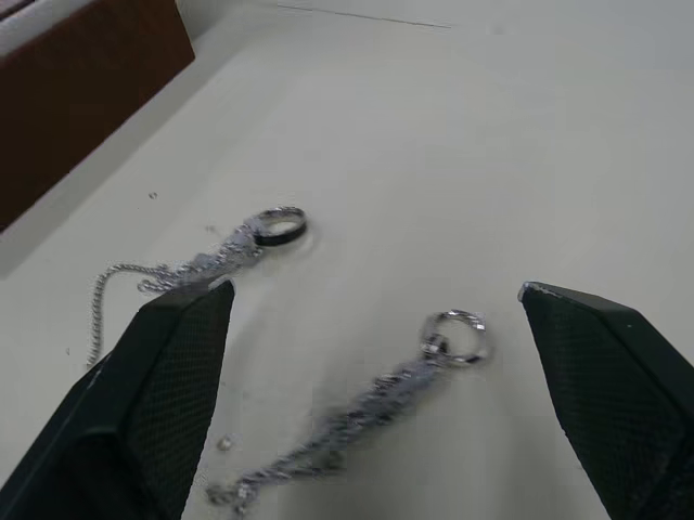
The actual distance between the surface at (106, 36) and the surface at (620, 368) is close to nine inches.
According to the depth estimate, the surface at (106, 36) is eight inches from the camera.
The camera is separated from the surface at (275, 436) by five inches.
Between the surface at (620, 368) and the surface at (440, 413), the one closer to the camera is the surface at (620, 368).
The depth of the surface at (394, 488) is four inches.
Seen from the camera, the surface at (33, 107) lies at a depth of seven inches.
